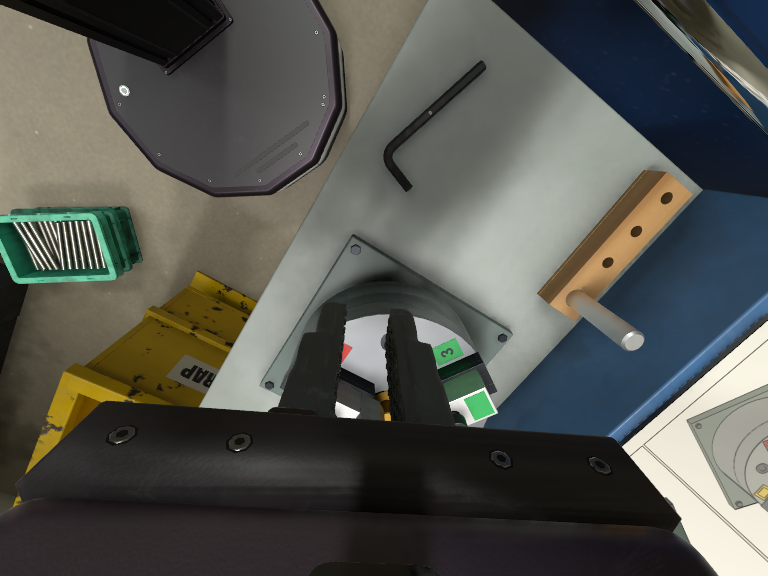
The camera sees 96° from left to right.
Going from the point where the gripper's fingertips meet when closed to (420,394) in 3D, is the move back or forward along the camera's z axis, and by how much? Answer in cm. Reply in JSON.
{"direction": "back", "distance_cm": 6.0}

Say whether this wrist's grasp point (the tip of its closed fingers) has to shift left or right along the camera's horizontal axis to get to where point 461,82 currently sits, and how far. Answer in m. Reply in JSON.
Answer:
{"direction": "right", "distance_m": 0.062}

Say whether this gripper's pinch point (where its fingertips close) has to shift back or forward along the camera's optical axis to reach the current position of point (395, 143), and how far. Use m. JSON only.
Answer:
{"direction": "forward", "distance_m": 0.093}

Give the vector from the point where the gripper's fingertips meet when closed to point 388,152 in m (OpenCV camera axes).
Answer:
(0.012, -0.118, 0.095)

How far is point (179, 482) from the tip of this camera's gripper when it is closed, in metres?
0.110

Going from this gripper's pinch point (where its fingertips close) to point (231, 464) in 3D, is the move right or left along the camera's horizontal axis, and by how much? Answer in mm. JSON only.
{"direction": "left", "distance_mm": 18}

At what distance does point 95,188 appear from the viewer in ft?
3.460

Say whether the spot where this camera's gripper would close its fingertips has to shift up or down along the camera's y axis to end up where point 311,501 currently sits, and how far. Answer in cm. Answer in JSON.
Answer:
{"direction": "down", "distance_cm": 1.7}

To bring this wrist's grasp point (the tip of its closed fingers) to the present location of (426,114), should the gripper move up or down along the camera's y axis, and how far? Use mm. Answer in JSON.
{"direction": "up", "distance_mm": 142}

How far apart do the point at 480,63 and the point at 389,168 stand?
0.092 m

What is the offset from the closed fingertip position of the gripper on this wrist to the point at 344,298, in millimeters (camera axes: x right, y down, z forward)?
(-23, -9, 114)

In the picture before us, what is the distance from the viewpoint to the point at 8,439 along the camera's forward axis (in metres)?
1.403

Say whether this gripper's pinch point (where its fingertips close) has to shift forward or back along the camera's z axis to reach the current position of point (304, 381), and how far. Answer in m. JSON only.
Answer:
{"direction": "back", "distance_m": 0.060}

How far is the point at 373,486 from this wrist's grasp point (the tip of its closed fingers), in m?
0.105

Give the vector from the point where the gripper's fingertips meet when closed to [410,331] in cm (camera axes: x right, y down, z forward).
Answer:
(1.9, 0.0, -2.2)

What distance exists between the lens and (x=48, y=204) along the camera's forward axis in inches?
42.00

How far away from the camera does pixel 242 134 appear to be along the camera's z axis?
2.556 feet

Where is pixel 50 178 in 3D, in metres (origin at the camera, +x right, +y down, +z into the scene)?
(-0.996, -0.327, 1.039)
